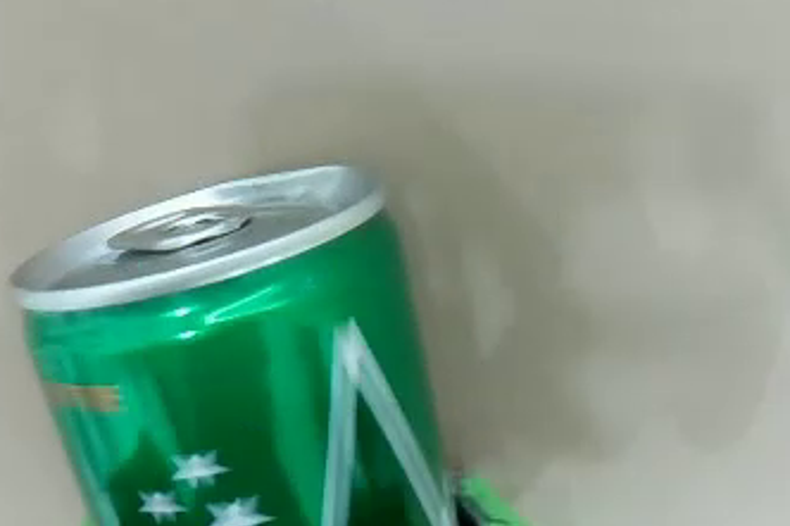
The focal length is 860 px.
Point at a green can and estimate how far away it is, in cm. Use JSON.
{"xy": [222, 334], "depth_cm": 9.0}
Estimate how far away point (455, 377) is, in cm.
14.1
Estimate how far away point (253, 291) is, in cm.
9.0
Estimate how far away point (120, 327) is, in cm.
9.1
